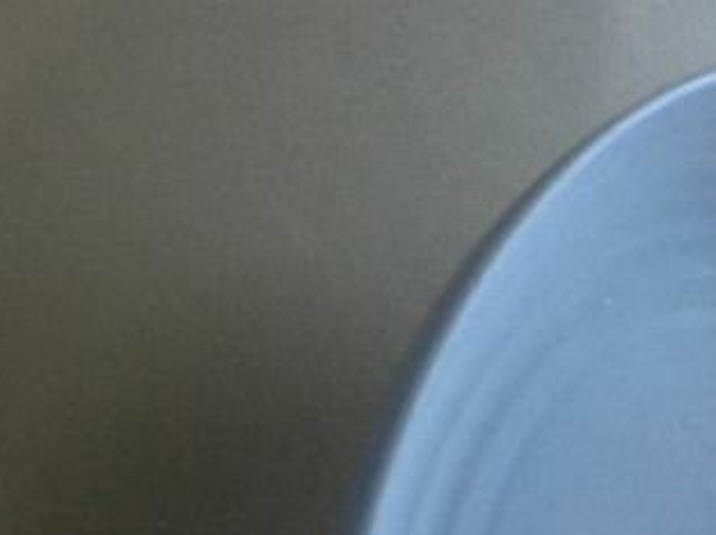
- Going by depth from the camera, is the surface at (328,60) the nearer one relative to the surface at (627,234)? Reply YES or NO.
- NO
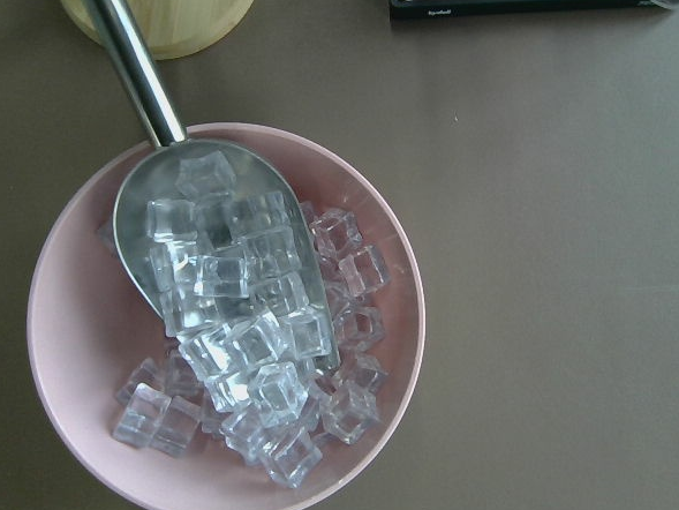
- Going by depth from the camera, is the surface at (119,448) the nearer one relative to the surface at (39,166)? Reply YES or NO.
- YES
